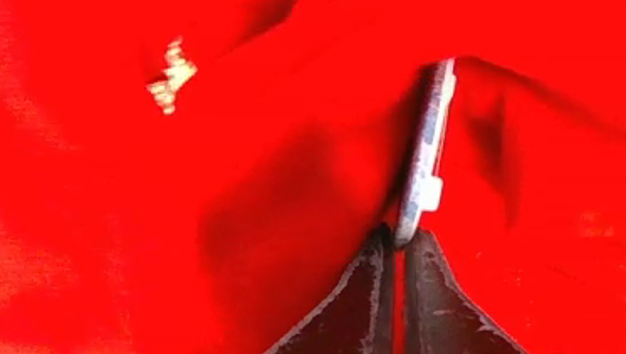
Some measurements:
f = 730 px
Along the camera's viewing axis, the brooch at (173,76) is 6.3 inches out.
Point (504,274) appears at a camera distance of 6.3 inches.
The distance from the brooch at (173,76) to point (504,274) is 3.3 inches.
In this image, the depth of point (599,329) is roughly 6.3 inches.
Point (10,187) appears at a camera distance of 7.3 inches.
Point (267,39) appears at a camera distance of 5.6 inches.
